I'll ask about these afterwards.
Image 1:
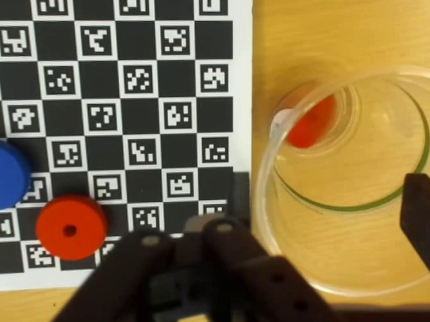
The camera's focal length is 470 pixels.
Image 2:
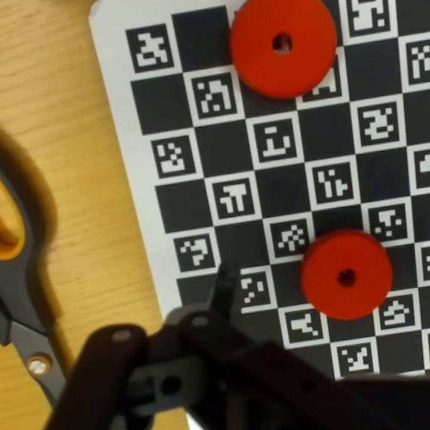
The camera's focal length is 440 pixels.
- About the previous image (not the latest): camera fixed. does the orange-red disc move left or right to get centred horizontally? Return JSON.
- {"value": "right"}
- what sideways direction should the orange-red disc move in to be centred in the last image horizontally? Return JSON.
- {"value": "left"}
